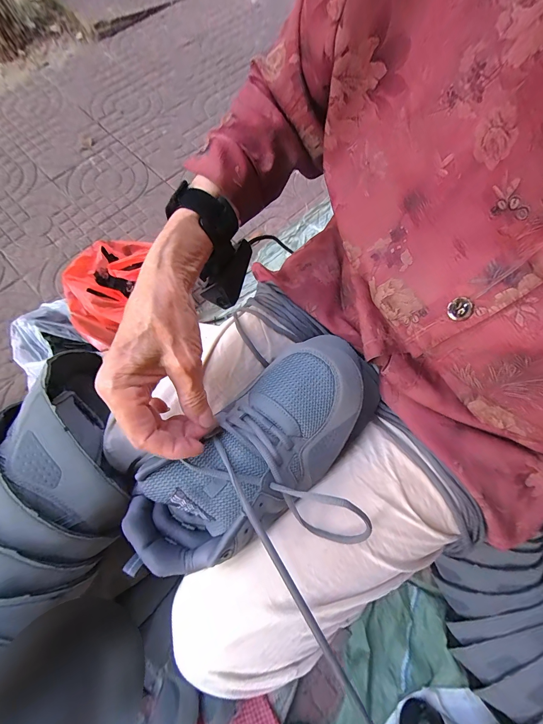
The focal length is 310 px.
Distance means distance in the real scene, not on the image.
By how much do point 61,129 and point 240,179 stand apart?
1.154 metres

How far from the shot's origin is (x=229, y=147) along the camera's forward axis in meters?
0.254

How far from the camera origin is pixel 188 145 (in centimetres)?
102.0

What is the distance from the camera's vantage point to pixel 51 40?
1.115 m

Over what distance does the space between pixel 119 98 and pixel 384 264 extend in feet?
4.302

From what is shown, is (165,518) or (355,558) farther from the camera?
(165,518)

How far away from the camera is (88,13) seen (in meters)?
1.164

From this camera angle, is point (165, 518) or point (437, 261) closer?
point (437, 261)

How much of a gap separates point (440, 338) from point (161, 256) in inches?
7.92

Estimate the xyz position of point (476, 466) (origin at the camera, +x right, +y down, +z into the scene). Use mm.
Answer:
(180, 92, 274)

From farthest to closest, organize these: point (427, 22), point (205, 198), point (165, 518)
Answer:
1. point (165, 518)
2. point (205, 198)
3. point (427, 22)

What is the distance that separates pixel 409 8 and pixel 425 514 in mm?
344

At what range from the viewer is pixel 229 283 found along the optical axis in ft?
0.964

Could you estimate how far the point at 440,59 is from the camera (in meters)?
0.168

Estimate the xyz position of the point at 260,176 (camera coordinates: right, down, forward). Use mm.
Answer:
(-10, -163, 274)

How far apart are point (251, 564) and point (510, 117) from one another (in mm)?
332

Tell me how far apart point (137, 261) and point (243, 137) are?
0.489 meters

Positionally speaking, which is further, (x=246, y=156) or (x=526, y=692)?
(x=526, y=692)

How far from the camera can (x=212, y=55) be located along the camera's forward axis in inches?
46.77

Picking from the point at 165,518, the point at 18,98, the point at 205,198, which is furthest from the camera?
the point at 18,98

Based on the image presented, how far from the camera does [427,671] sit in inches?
21.62

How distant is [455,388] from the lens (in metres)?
0.254

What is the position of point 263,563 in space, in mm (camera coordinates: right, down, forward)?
(-6, 166, 256)
